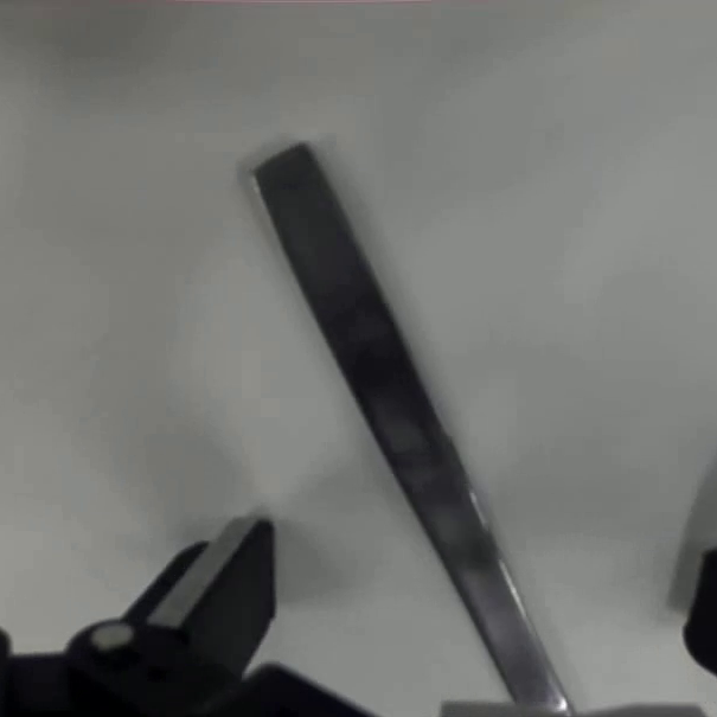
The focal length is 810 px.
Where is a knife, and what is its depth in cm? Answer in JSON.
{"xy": [377, 367], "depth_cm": 13.0}
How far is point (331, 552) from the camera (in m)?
0.145
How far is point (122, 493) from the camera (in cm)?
14.5
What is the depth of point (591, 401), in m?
0.129
